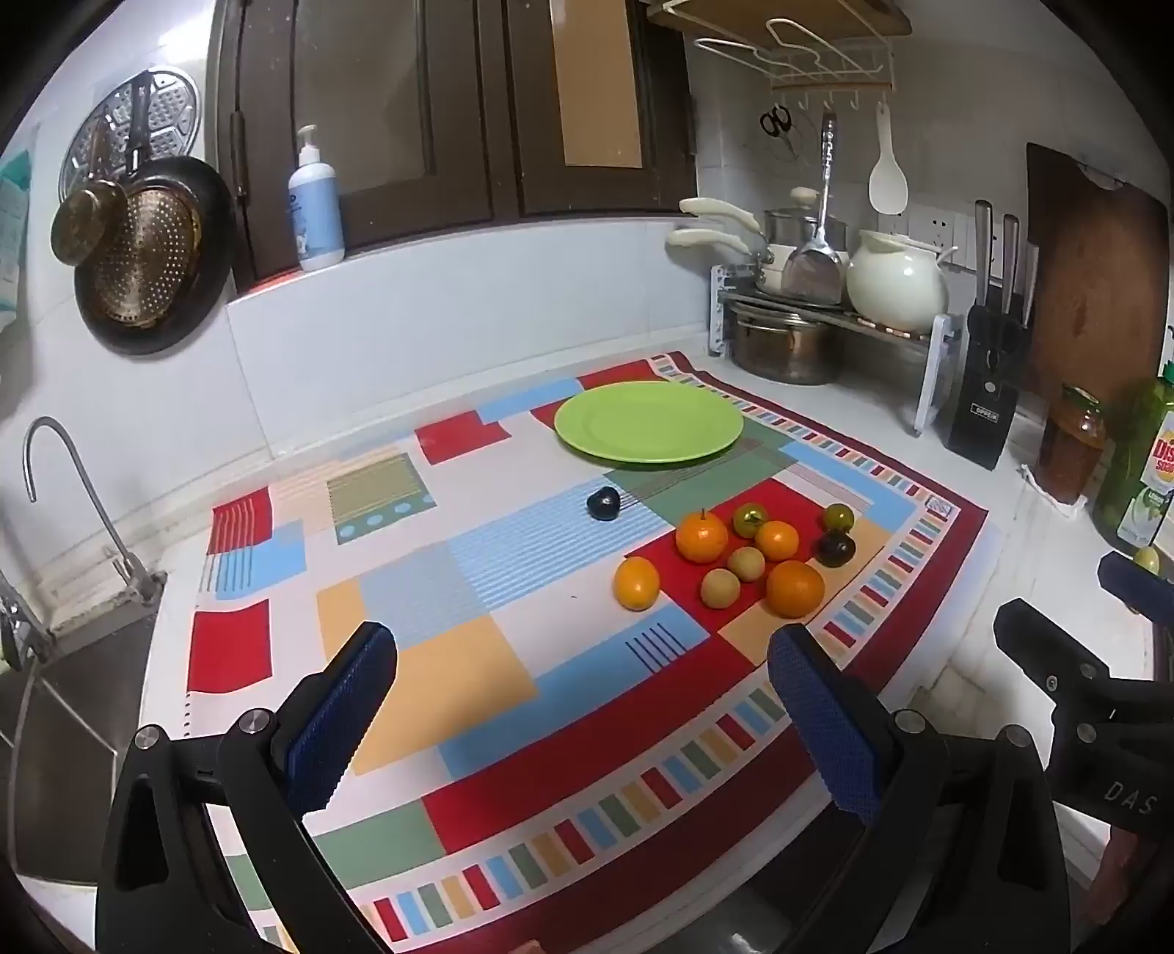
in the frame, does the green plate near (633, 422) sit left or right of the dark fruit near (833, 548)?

left

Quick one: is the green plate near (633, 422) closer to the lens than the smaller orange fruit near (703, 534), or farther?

farther

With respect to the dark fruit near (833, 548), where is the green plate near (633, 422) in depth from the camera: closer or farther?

farther

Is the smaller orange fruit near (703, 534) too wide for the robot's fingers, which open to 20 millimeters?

Yes.

